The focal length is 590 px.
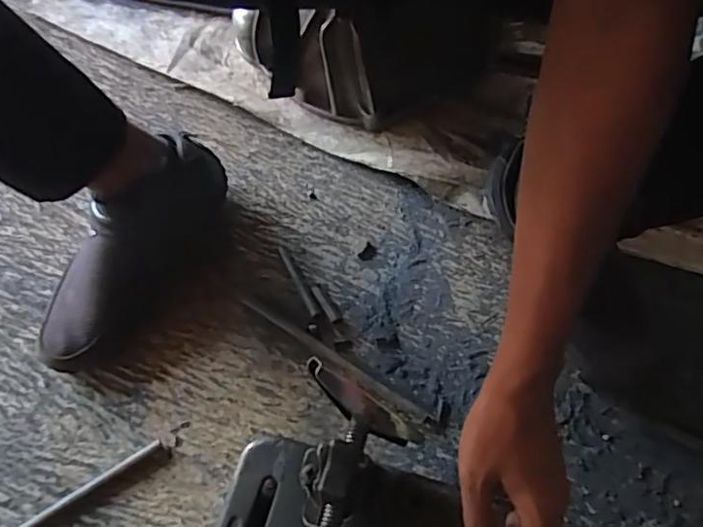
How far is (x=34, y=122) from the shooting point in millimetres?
479

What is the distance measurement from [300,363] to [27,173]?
0.960 ft

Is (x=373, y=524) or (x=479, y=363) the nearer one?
(x=373, y=524)

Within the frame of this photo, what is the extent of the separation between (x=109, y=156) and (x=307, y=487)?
0.32m

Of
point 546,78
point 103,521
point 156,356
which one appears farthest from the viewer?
point 156,356

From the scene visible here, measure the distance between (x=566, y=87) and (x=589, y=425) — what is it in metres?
0.34

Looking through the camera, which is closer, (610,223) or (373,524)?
(610,223)

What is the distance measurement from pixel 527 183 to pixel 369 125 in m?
0.35

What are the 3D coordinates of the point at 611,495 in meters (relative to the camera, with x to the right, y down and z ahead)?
(0.228, 0.203, 0.508)

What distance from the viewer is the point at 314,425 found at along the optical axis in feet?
1.83

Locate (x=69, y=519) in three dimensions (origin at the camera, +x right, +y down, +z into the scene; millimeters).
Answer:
(-254, 231, 541)

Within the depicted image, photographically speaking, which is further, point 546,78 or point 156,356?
point 156,356

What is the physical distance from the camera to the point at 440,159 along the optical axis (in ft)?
2.18

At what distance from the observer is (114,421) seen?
22.69 inches

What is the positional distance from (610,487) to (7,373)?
0.59m

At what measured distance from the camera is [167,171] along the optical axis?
585 millimetres

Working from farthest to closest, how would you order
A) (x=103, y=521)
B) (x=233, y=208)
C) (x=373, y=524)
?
(x=233, y=208)
(x=103, y=521)
(x=373, y=524)

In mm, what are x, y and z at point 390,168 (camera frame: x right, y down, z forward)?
(44, -107, 661)

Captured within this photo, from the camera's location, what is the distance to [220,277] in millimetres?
638

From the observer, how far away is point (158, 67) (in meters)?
0.78

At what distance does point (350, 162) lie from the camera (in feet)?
2.25

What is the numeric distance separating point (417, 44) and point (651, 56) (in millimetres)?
421

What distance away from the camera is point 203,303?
0.62m
